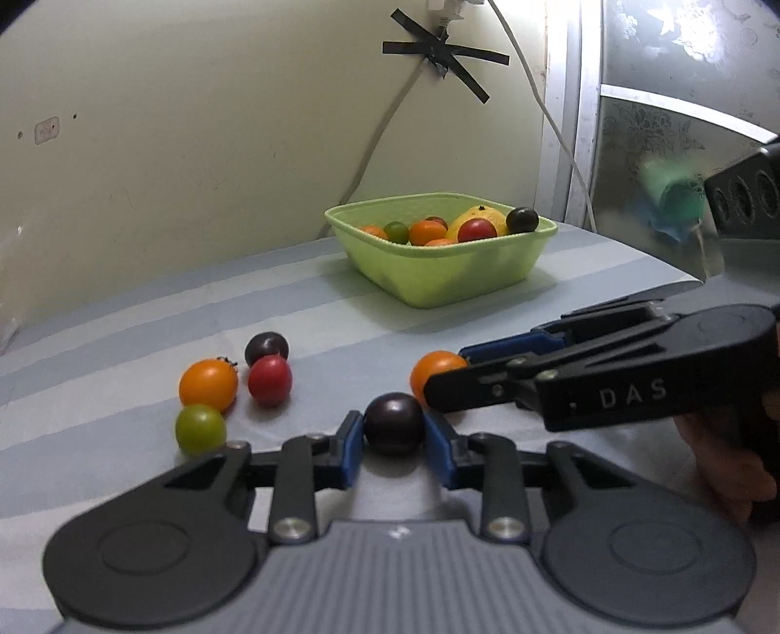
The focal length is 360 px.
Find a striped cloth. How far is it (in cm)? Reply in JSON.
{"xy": [87, 382], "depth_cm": 19.0}
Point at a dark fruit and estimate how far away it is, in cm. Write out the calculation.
Location: (394, 421)
Edges: (394, 392), (394, 456)
Apparent size = 456 - 392 = 64 px
Real size ≈ 2.7 cm
Depth = focal length × real size / apparent size = 360 × 2.7 / 64 = 15.2 cm
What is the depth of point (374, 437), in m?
0.15
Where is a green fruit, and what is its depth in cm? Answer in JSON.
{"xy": [201, 430], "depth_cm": 14.1}
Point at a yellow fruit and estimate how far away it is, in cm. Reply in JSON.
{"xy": [494, 216], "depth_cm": 28.0}
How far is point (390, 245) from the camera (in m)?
0.23
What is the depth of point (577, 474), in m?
0.07
